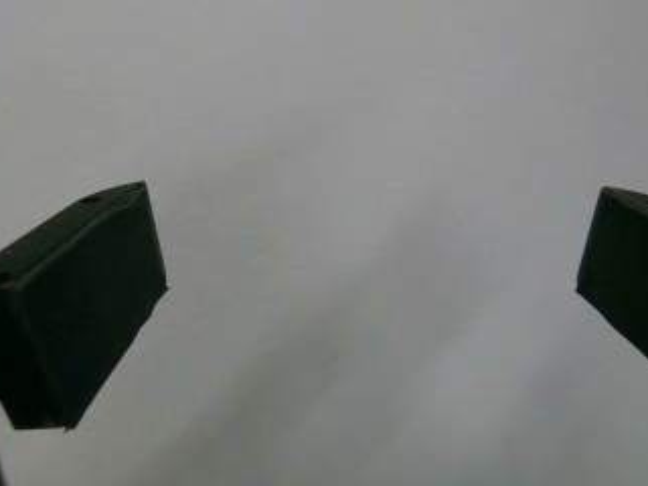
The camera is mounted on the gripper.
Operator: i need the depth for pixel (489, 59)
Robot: The distance from the camera to pixel (489, 59) is 212 mm.
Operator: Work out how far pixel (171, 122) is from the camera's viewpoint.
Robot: The range from the camera to pixel (171, 122) is 197 mm.
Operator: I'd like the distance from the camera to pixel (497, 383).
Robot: Along the camera's viewing axis, pixel (497, 383) is 147 mm out.
